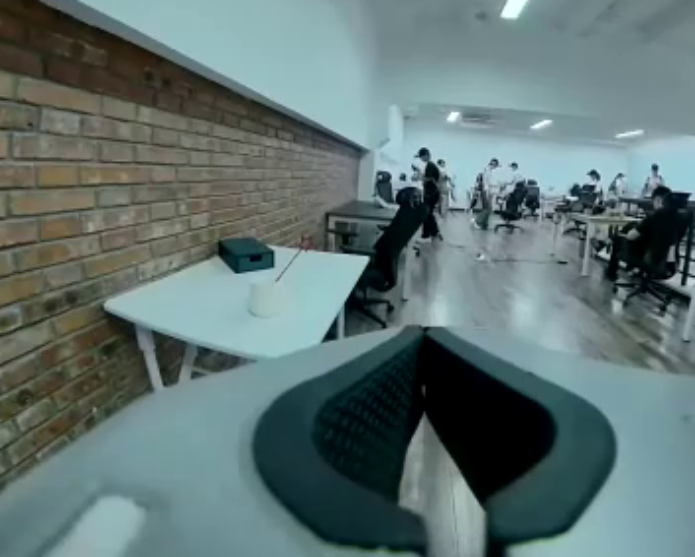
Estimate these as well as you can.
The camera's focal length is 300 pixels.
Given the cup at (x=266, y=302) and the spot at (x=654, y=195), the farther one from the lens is the spot at (x=654, y=195).
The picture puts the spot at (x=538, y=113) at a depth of 2.79m.
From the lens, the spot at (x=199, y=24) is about 0.64m away.
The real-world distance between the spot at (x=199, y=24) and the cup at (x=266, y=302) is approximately 0.81m.
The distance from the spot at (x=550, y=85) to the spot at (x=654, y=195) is 1.90m.
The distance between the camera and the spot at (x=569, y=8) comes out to 1.81m.
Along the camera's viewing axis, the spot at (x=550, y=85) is 2.54m out.
